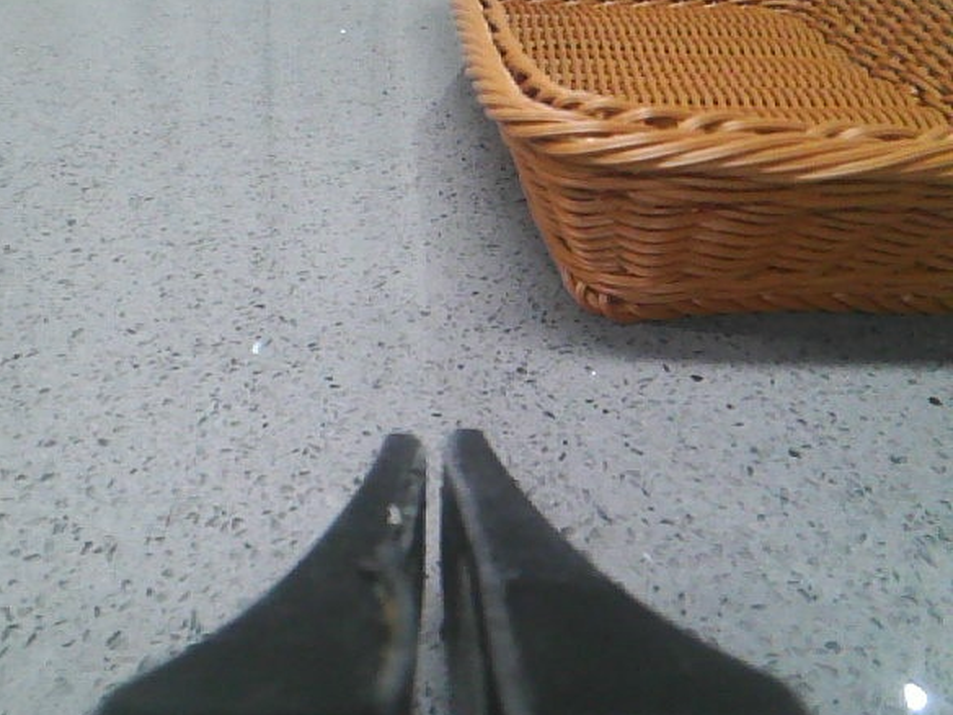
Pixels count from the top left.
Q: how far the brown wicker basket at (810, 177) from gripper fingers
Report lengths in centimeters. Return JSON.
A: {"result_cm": 10.7}
